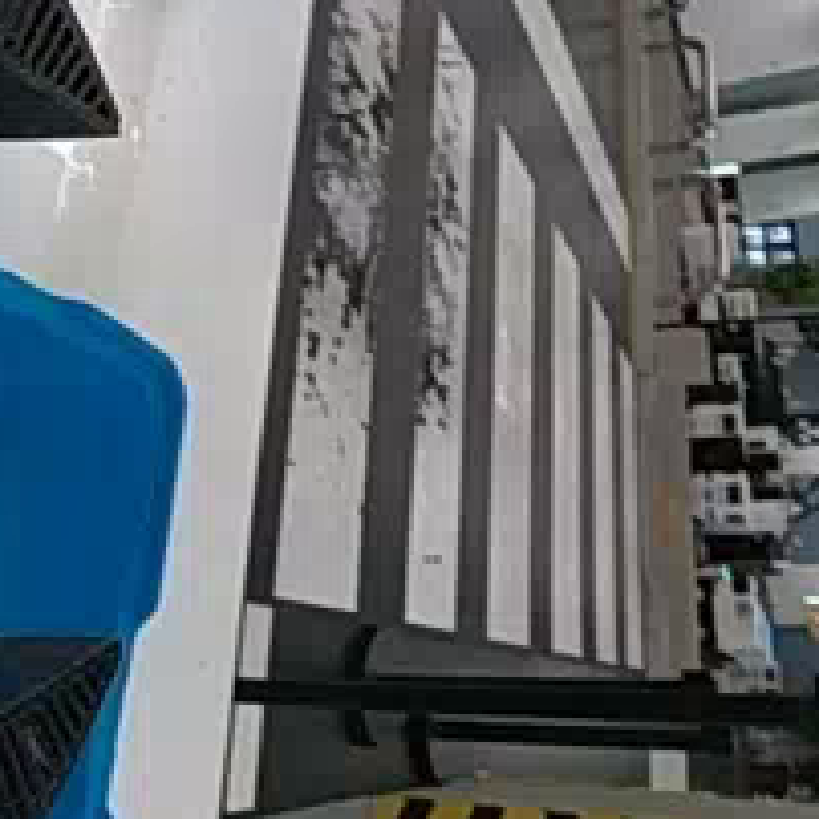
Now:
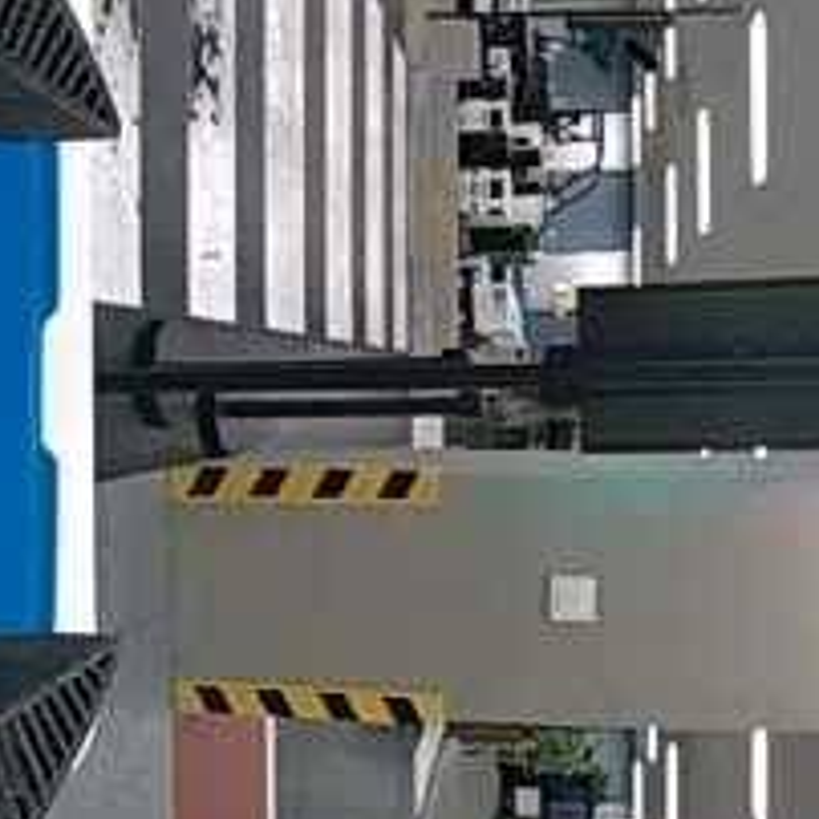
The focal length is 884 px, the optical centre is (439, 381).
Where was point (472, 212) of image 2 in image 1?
[708, 519]
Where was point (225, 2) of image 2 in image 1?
[456, 317]
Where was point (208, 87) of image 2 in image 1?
[437, 394]
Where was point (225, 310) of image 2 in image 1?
[443, 618]
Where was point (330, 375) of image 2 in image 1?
[553, 697]
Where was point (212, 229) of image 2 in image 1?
[434, 536]
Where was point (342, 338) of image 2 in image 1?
[570, 652]
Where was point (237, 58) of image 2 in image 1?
[466, 368]
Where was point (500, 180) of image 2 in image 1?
[737, 484]
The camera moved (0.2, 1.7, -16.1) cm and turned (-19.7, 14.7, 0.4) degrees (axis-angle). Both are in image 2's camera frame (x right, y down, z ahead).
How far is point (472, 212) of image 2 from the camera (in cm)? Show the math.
In image 1: (708, 519)
Lens distortion: small
Corrected for the turn = (708, 519) rotated by (19.7, -14.7, -0.4) degrees = (472, 210)
Shift in y = 210 - 212 = -2 px, too small to triangulate
Depth by eye ≈ 967.1 cm
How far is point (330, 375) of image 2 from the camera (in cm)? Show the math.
In image 1: (553, 697)
Lens distortion: small
Corrected for the turn = (553, 697) rotated by (19.7, -14.7, -0.4) degrees = (324, 379)
Shift in x = 324 - 330 = -6 px, too small to triangulate
Depth by eye ≈ 173.9 cm
